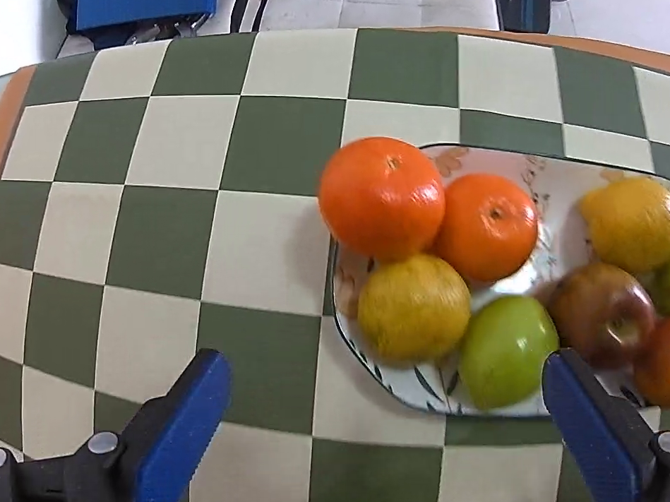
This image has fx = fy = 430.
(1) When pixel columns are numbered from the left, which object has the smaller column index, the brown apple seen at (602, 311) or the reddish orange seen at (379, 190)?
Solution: the reddish orange
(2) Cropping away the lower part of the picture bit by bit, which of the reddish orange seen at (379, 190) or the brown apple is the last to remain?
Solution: the reddish orange
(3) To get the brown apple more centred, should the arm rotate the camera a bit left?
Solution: no
